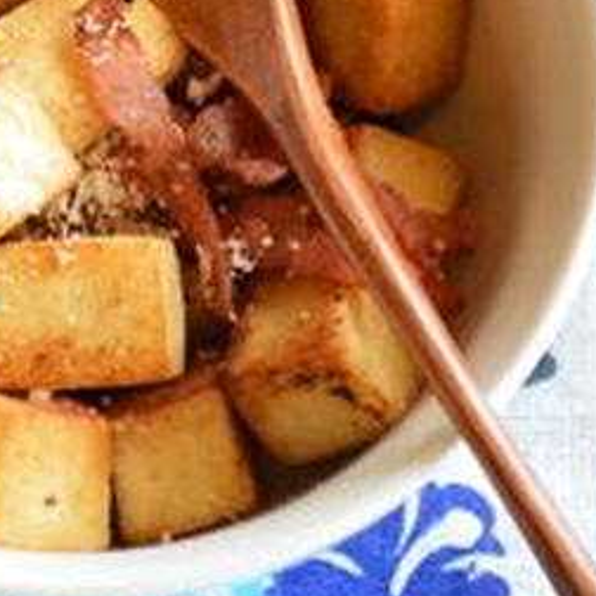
Q: What is the maximum extent of the bacon piece at (150, 133)? Measure in millimetres. Reply in plain English.
A: Measured along its longest side, the bacon piece at (150, 133) is about 44 millimetres.
Q: Tell me how far into the scene the bacon piece at (150, 133) sits, measured from the camera. Measure in millimetres. Reply in plain English.
A: Seen from the camera, the bacon piece at (150, 133) lies at a depth of 492 millimetres.
Q: Depth to the fork handle, please. Measure in millimetres. Reply in plain English.
A: The fork handle has a depth from the camera of 462 millimetres.
